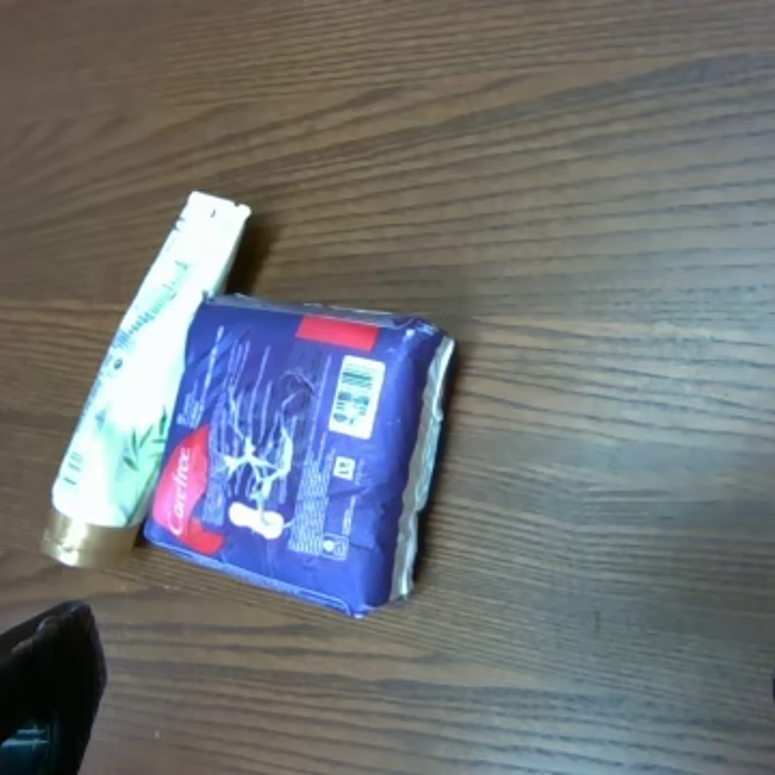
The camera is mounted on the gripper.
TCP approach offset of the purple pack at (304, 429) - 194 mm
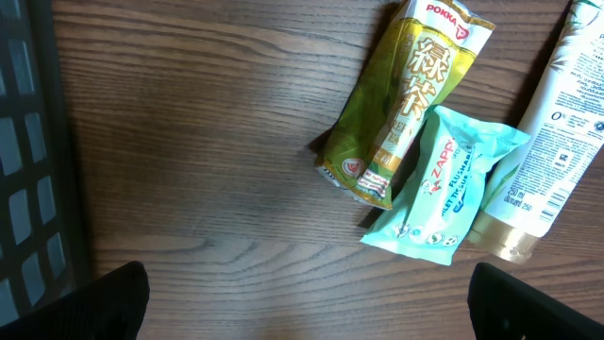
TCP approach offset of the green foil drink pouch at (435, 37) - 117 mm
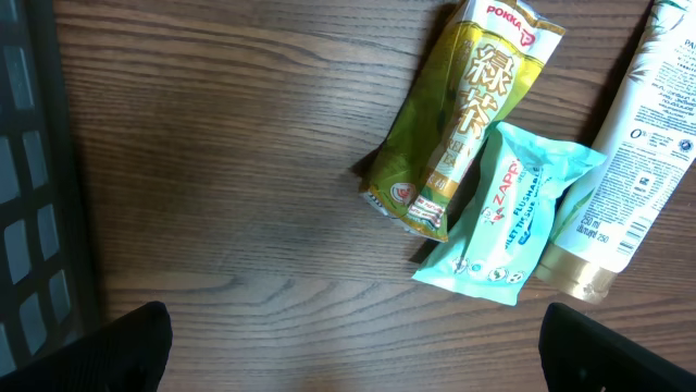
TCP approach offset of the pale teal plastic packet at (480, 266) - 118 mm
